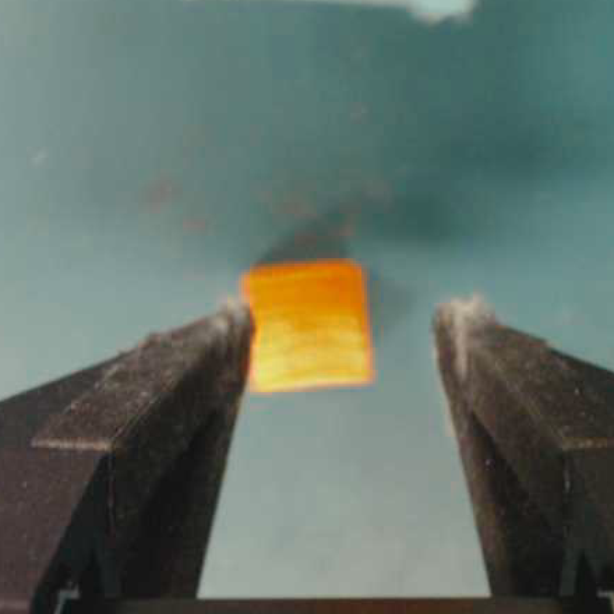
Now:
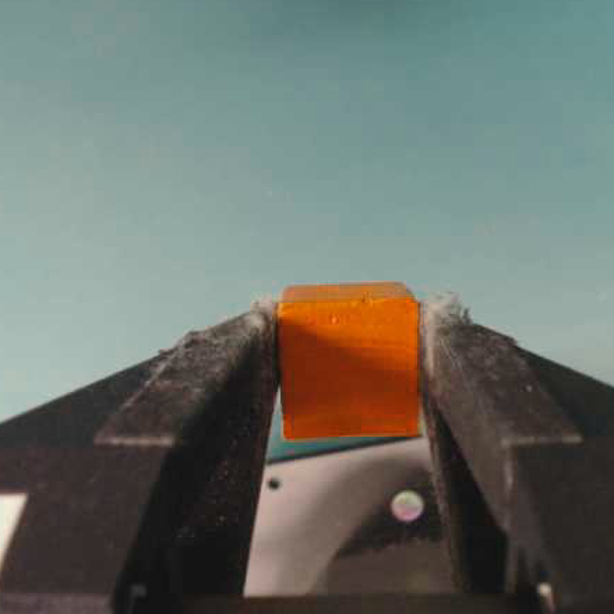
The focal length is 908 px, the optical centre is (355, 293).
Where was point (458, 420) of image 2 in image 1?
on the gripper
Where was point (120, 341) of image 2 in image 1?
out of view
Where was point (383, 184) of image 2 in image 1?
out of view
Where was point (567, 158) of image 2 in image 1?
out of view
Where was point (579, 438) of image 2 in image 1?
on the gripper
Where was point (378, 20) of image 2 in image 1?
out of view
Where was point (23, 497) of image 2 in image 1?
on the gripper
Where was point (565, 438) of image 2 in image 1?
on the gripper
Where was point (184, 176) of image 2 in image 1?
out of view
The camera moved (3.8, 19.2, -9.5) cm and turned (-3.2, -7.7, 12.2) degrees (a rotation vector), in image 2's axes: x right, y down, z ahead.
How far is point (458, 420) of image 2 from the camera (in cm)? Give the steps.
Same point in image 1: it moves with the camera, so can't triangulate
Depth by eye ≈ 12.0 cm
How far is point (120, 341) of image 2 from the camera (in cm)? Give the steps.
Same point in image 1: out of view, so can't triangulate
Depth by eye ≈ 32.2 cm
